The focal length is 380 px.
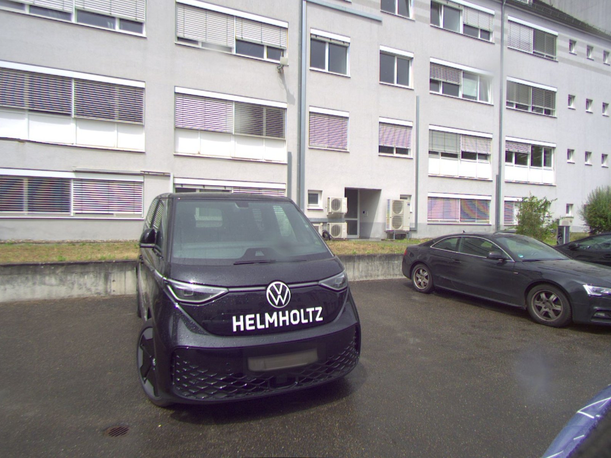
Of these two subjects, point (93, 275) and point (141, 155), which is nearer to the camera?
point (93, 275)

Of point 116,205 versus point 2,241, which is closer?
point 2,241

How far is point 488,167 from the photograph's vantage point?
19971 mm

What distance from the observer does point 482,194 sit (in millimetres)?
19595

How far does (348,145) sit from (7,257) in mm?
12338

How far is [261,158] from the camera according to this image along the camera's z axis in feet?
47.6

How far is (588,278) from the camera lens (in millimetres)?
5812

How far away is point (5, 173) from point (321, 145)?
10.9 m

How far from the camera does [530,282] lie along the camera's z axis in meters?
6.37

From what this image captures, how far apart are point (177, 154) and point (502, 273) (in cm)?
1053

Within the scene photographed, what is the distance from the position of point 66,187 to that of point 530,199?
19271mm

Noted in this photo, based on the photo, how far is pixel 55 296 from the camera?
6.86m

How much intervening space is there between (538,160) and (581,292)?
21198 millimetres

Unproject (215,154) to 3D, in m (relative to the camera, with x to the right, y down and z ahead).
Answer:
(-3.29, -2.62, 13.71)

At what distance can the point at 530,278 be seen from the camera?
20.9 ft

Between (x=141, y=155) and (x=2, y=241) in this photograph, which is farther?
(x=141, y=155)

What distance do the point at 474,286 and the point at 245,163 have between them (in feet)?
30.6

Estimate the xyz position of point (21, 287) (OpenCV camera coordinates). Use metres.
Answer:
(-5.16, 1.02, 6.63)

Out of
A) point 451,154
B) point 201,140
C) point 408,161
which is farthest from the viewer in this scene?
point 451,154

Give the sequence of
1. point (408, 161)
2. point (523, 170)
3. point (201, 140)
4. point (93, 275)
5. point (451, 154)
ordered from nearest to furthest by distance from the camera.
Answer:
point (93, 275), point (201, 140), point (408, 161), point (523, 170), point (451, 154)

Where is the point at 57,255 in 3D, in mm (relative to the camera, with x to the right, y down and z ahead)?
(-5164, 536, 7613)

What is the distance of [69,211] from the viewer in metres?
11.7

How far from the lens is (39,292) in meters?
6.75
